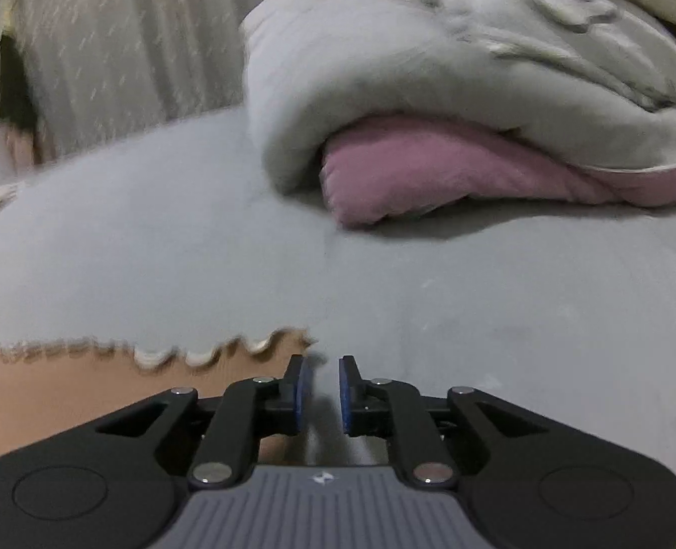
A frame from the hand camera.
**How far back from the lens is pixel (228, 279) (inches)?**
roughly 10.9 in

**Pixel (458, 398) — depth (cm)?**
roughly 8.6 cm

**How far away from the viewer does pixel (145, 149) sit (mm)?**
roughly 785 mm

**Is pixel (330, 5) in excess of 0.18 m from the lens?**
yes

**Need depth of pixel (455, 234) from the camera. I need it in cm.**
roughly 28.2 cm

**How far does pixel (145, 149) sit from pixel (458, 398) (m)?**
roughly 0.919 m

